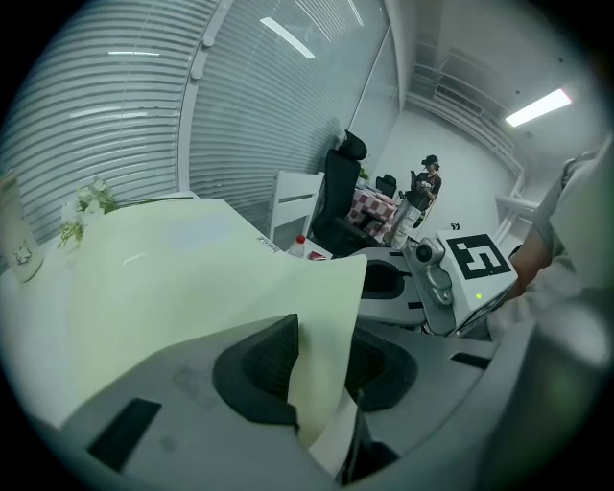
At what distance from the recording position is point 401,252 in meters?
0.15

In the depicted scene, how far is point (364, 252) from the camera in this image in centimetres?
16.2

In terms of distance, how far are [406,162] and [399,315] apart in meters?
3.26

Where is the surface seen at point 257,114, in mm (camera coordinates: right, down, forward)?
(-182, -461, 394)

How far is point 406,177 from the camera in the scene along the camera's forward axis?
2382mm

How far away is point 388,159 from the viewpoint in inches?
94.56

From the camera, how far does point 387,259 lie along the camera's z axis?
14.8 cm

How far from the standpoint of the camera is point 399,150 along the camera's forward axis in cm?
223.7

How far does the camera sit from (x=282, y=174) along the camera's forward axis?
0.48 m

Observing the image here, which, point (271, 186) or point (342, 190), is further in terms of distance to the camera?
point (342, 190)

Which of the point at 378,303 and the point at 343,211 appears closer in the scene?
the point at 378,303

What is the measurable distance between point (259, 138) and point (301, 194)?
0.968 ft

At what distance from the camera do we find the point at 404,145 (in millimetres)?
2165

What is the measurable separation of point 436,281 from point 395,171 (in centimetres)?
317.0

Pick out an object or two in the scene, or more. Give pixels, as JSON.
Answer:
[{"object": "cup", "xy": [19, 239]}]

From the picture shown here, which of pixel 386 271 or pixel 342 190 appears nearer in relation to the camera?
pixel 386 271

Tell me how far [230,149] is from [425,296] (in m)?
0.60

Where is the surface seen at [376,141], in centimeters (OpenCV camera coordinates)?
(94.8, -146.3, 168.6)
